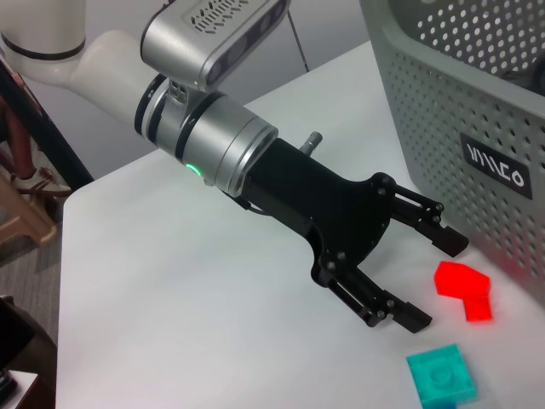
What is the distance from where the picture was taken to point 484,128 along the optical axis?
10.89 inches

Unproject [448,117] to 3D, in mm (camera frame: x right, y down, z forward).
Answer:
(101, -53, 307)

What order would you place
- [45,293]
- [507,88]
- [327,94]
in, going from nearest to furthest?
1. [507,88]
2. [327,94]
3. [45,293]

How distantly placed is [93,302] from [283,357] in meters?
0.221

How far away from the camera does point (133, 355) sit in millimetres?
424

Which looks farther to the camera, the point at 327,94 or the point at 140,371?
the point at 327,94

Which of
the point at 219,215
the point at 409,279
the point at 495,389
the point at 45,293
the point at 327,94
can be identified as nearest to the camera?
the point at 495,389

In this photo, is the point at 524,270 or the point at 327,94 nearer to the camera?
the point at 524,270

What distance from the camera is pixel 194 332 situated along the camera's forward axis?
418 mm

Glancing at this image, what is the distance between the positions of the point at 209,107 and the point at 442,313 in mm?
206

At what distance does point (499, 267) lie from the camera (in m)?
0.358

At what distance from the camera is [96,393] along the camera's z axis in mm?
407

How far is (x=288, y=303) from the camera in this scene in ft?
1.327

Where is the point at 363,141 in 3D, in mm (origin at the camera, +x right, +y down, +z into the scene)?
(88, -68, 534)

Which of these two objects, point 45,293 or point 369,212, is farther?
point 45,293

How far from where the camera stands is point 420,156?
1.268 feet

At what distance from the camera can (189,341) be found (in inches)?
16.26

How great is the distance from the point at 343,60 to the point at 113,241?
14.89 inches

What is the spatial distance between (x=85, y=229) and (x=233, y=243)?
218 mm

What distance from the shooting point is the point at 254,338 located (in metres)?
0.391

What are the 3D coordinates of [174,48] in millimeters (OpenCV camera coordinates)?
(-55, -85, 277)

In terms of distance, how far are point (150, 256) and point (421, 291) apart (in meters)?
0.275

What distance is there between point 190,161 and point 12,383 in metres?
0.587
